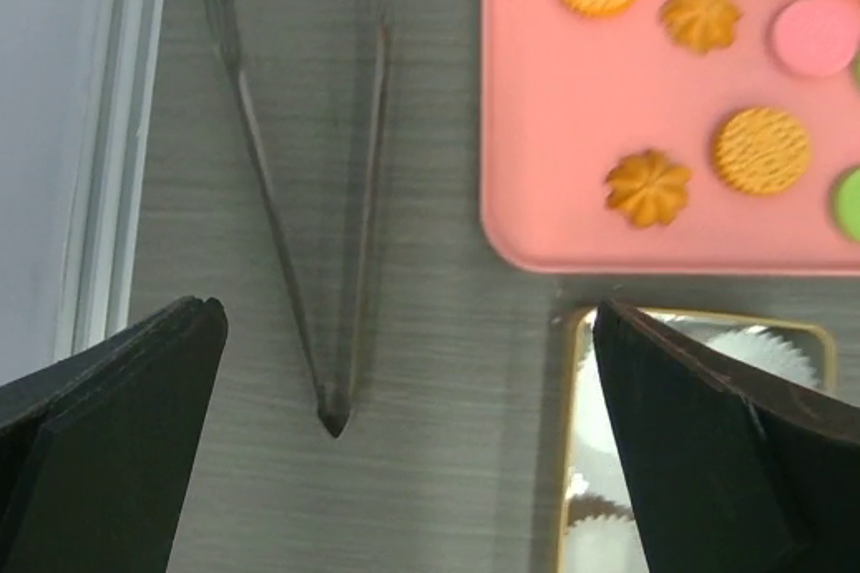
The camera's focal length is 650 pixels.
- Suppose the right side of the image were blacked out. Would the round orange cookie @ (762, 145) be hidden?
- yes
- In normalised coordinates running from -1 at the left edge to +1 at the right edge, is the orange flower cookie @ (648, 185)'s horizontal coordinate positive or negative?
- positive
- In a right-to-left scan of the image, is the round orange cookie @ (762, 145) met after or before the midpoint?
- before
